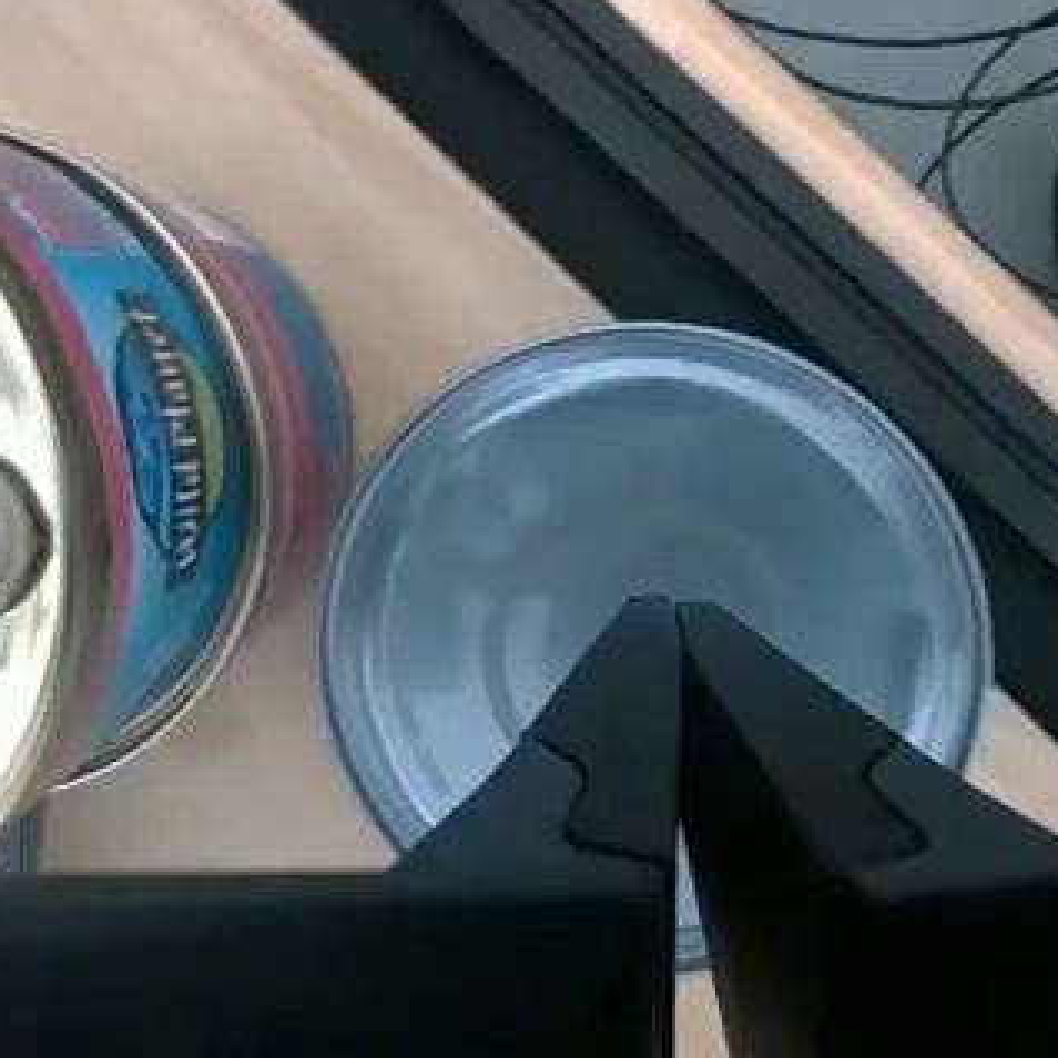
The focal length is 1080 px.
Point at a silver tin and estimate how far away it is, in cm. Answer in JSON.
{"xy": [647, 460], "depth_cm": 13.4}
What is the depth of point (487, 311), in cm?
16.4
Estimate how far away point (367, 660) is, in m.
0.131
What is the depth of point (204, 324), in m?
0.123
